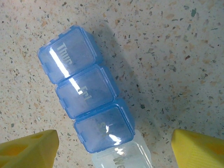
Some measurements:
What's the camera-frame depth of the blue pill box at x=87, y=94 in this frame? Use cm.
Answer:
Roughly 9.5 cm
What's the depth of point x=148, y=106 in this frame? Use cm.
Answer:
Roughly 10.7 cm
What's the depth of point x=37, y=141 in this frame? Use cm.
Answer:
Roughly 7.3 cm
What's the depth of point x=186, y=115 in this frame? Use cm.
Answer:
Roughly 10.1 cm
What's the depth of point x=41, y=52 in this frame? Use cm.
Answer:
Roughly 9.6 cm
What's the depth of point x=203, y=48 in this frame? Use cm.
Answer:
Roughly 9.2 cm
